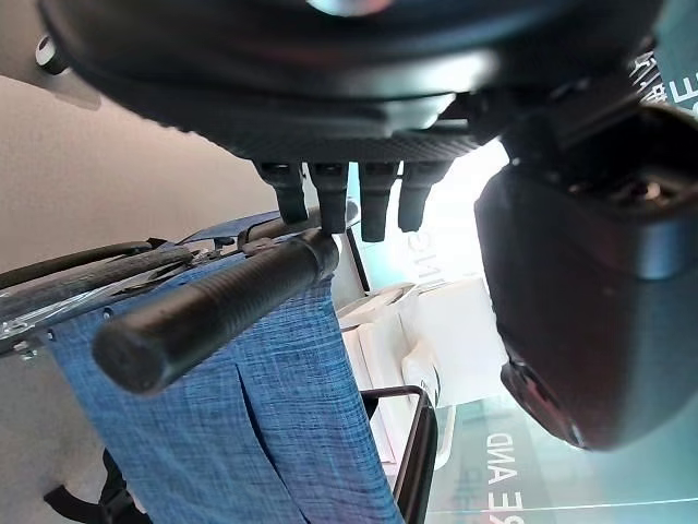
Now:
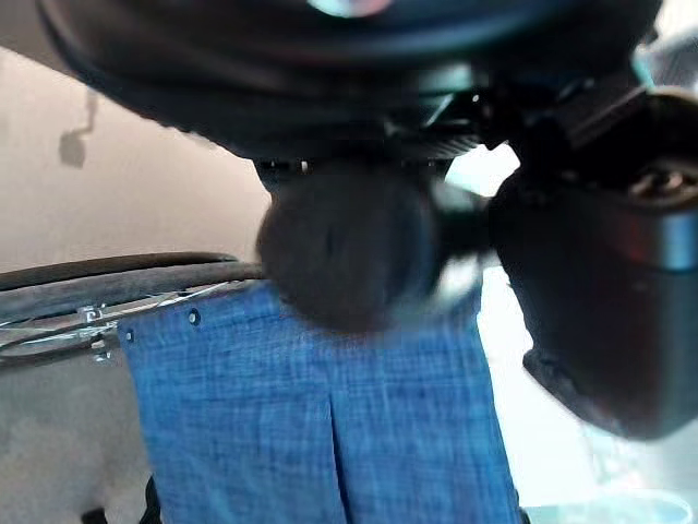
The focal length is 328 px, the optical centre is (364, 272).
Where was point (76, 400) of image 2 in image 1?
[15, 395]
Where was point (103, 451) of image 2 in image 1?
[54, 436]
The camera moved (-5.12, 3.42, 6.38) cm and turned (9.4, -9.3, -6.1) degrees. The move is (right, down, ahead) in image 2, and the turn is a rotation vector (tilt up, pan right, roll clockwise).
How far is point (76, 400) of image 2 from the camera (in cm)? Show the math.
Same point in image 1: (15, 395)
Lens distortion: small
With the camera's turn undone = (15, 395) rotated by (-9.4, 9.3, 6.1) degrees = (84, 404)
Disparity in x = 84 - 76 = 8 px, too small to triangulate
Estimated depth: about 57.8 cm
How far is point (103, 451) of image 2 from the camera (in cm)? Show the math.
Same point in image 1: (54, 436)
Lens distortion: small
With the camera's turn undone = (54, 436) rotated by (-9.4, 9.3, 6.1) degrees = (105, 450)
Disparity in x = 105 - 103 = 2 px, too small to triangulate
Estimated depth: about 59.4 cm
